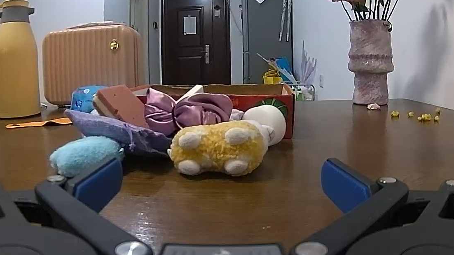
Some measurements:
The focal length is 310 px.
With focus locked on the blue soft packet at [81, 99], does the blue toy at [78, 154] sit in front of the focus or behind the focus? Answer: in front of the focus
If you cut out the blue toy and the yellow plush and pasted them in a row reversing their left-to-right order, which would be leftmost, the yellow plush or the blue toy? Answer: the yellow plush
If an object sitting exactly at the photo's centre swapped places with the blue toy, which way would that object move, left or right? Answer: left
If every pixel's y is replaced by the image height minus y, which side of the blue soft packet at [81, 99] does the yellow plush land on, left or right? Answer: right
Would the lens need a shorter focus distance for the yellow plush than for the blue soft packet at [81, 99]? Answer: yes
